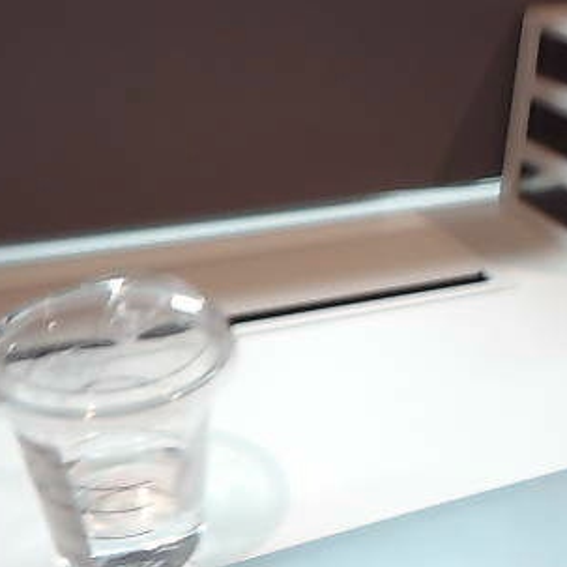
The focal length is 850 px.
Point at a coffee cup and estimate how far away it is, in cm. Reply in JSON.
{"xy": [105, 427], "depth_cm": 28.8}
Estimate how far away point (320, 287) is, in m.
0.59
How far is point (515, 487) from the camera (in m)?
0.37
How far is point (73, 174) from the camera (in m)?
0.58
